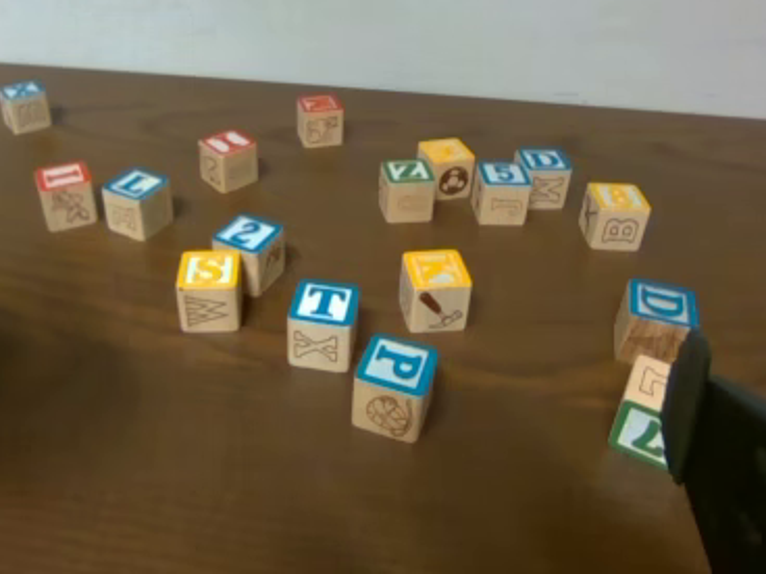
Operator: In the camera image, the paler cube near (438, 281) is present on which side of the yellow block near (211, 269): left or right?
Robot: right
Operator: To shift the view from the paler cube near (438, 281) toward the yellow block near (211, 269), should the camera pan right or left?
Robot: left
